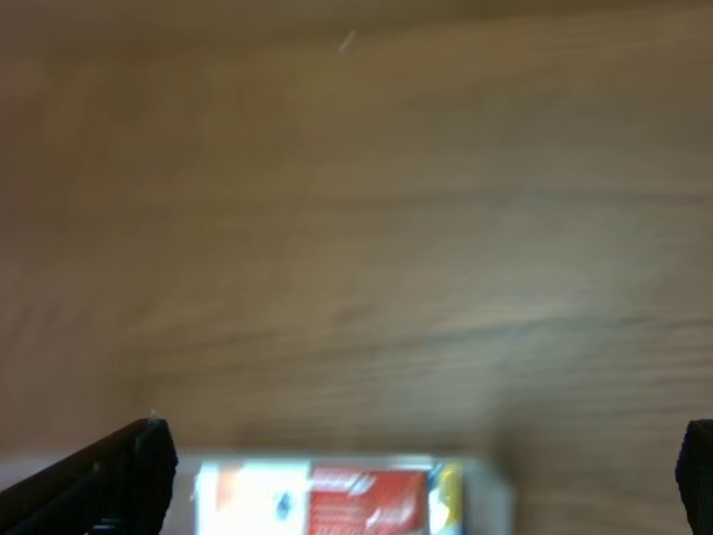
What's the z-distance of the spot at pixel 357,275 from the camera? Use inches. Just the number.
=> 16.3
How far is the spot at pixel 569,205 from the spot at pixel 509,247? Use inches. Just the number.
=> 2.2
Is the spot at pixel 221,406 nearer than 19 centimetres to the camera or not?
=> Nope
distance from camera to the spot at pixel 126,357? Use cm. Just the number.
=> 45.6
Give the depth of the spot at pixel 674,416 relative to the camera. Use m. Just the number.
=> 0.328
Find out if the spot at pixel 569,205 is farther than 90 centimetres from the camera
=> Nope
